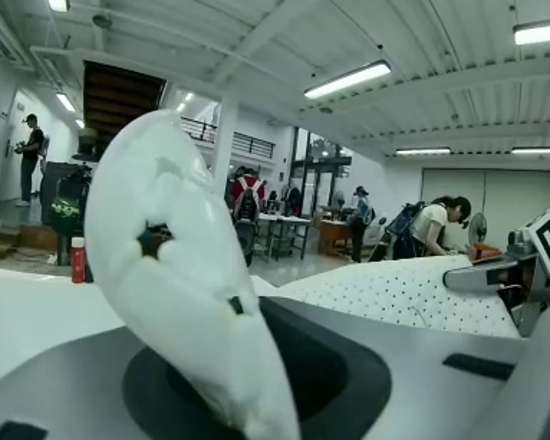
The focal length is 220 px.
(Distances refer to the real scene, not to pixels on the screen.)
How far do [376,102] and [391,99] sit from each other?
0.917 feet

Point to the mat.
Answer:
[183, 291]

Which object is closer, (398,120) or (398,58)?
(398,58)

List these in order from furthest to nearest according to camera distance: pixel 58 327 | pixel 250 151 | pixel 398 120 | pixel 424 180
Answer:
1. pixel 424 180
2. pixel 250 151
3. pixel 398 120
4. pixel 58 327

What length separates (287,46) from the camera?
2.103 m

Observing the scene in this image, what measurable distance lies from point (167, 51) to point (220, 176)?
6.441ft

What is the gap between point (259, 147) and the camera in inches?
183.03

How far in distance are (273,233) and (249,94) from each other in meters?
2.455

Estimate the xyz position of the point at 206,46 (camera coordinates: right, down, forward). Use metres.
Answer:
(-0.812, -2.177, 2.135)

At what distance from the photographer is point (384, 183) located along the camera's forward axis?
5.301 meters

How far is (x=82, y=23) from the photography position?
1333mm

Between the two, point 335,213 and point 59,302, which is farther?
point 335,213

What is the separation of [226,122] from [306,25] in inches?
72.03

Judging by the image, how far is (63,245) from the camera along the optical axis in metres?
1.909

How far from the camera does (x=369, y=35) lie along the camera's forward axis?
171.3cm

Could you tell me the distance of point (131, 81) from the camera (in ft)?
8.349

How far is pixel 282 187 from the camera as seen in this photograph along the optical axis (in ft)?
16.280

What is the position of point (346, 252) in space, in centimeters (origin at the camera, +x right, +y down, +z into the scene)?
(170.5, 77.6, 515.0)
